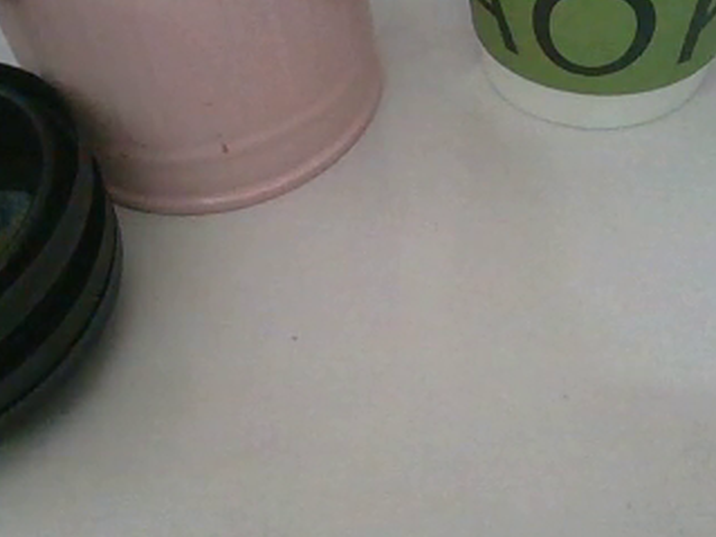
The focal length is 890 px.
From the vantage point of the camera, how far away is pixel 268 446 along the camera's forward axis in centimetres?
17.9

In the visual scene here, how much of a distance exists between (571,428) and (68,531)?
3.93 inches

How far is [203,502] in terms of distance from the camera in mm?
173

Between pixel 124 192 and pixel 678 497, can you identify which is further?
pixel 124 192

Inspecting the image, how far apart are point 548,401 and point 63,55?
0.124 meters

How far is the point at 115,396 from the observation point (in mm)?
189

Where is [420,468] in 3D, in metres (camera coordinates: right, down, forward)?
(0.012, 0.039, 0.173)

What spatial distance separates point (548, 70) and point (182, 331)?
0.106 meters

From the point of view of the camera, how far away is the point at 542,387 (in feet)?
0.592

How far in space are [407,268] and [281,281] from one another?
2.9 cm

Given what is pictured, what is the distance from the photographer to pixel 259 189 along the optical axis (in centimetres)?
21.5

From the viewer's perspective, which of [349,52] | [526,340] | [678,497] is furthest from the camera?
[349,52]

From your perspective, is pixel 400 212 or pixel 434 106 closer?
pixel 400 212

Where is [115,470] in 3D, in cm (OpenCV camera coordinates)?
(-4.9, 4.1, 17.9)

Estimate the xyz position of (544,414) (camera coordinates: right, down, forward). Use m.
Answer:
(0.037, 0.029, 0.177)

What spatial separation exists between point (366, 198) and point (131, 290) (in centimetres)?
6.0

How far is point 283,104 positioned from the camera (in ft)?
0.659

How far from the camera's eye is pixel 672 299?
190mm

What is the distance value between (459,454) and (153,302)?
3.10 inches

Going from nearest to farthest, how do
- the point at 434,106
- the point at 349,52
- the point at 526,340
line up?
the point at 526,340 → the point at 349,52 → the point at 434,106

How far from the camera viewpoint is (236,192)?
0.214 metres

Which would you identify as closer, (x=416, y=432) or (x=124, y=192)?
(x=416, y=432)

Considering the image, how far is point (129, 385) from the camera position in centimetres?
19.1
